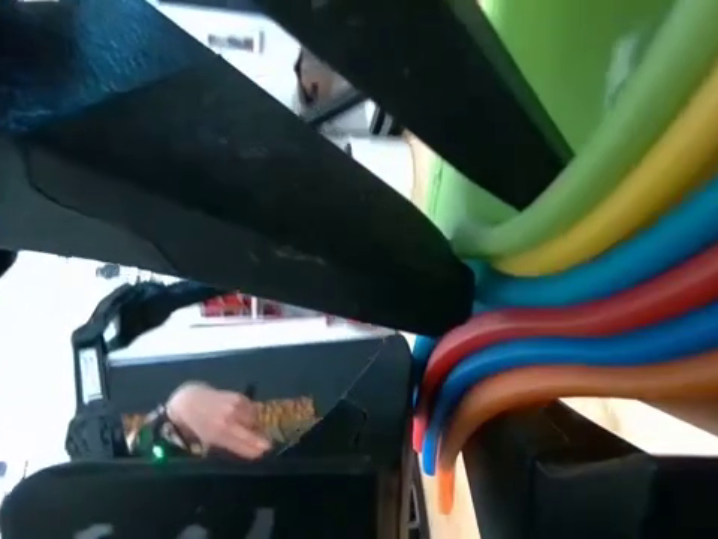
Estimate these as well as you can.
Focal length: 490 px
the point at (x=522, y=370) depth: 7.5 cm
the stacked handles seen at (x=620, y=285) distance from the point at (x=524, y=238): 1.5 cm
camera depth of the stacked handles seen at (x=620, y=285): 6.4 cm
depth at the point at (x=524, y=238): 7.1 cm
distance from the point at (x=596, y=355) to the point at (x=395, y=220): 3.4 cm
the point at (x=596, y=355) camera depth: 6.7 cm
measured distance the point at (x=522, y=370) to the point at (x=269, y=177): 4.8 cm
